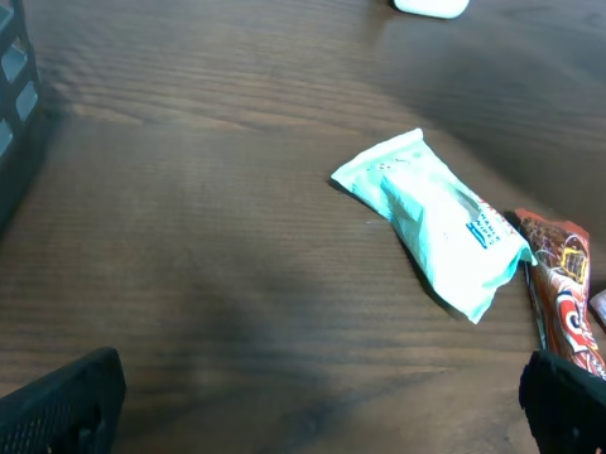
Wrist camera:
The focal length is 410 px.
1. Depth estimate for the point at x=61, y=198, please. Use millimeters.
236 mm
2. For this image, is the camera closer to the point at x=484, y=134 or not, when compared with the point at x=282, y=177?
No
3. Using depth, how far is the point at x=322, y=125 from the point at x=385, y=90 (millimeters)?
83 mm
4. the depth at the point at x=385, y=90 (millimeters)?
354 mm
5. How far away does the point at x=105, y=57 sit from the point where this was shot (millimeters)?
314 mm
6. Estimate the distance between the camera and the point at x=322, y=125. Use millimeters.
311 mm
